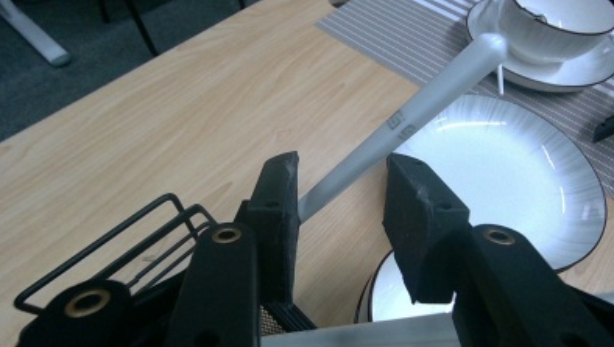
[request] How far does pixel (401, 313) lie from the point of view of this shot? Use m. Roughly is fine.
[reply] 0.18 m
[request] How far does pixel (446, 10) lie from the point of view of this shot? Use m. Roughly is fine.
[reply] 0.48 m
[request] How far does pixel (237, 231) lie from the point of view of this shot? Use m. Roughly is fine.
[reply] 0.07 m
[request] How far does pixel (326, 86) lie from the point of view of this shot? Use m. Roughly is fine.
[reply] 0.39 m
[request] How far does pixel (181, 192) lie from the point of view of this shot? Use m. Roughly is fine.
[reply] 0.31 m
[request] How far does pixel (38, 11) lie from the point of view of this shot? Use m. Roughly is fine.
[reply] 1.42 m
[request] How long would a straight line from pixel (446, 10) to pixel (401, 313) be? Use m. Roughly is fine.
[reply] 0.46 m
